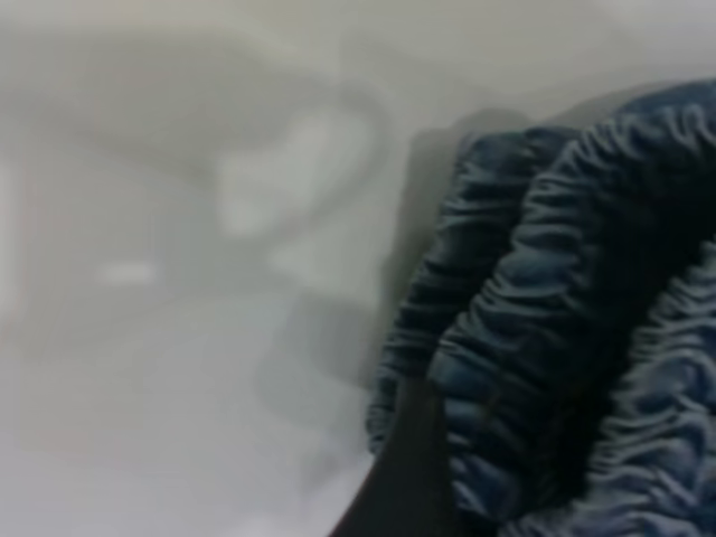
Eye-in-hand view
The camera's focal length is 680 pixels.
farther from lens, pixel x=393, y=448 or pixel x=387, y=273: pixel x=387, y=273
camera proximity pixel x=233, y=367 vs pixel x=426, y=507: pixel x=426, y=507
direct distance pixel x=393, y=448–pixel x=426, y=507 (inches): 0.7
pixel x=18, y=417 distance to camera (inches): 7.0
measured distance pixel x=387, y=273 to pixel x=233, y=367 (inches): 2.1
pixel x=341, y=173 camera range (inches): 7.7
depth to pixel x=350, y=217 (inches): 7.9
